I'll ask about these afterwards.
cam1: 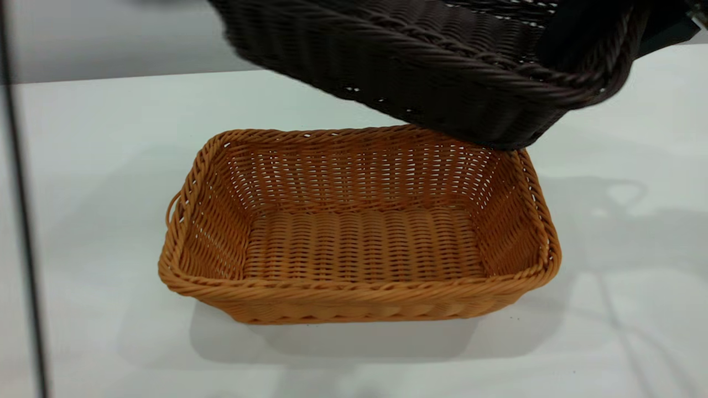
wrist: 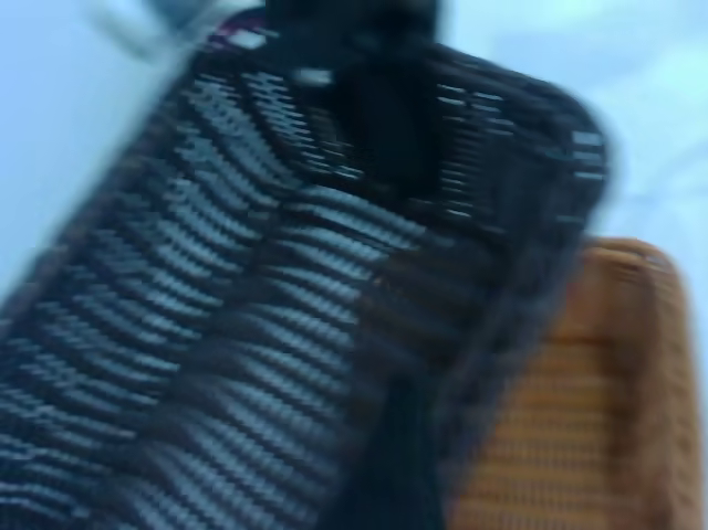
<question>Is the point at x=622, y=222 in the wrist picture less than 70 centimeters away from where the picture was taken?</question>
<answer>Yep.</answer>
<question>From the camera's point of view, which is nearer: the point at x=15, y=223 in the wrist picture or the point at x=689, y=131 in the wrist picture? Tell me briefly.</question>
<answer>Closer: the point at x=689, y=131 in the wrist picture</answer>
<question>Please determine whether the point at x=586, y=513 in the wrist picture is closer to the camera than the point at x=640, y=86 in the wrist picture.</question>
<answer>Yep.</answer>
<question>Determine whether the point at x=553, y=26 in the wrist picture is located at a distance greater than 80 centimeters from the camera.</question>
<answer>Nope.</answer>
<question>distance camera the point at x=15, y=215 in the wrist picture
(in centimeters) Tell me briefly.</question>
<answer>56.1 centimeters from the camera.</answer>
